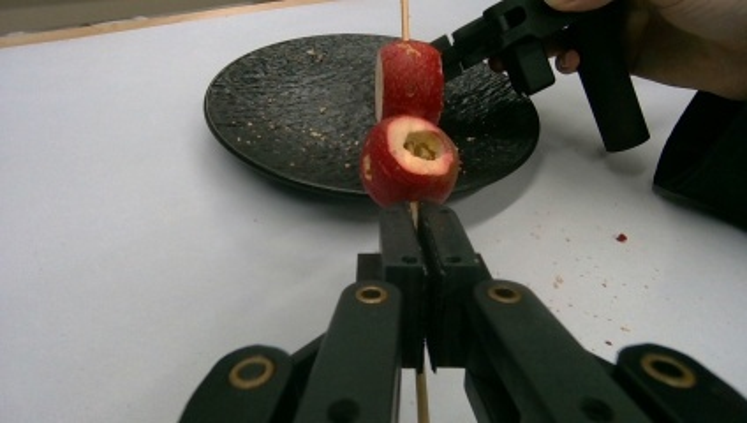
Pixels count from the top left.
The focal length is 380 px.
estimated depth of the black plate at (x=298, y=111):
24.6 cm
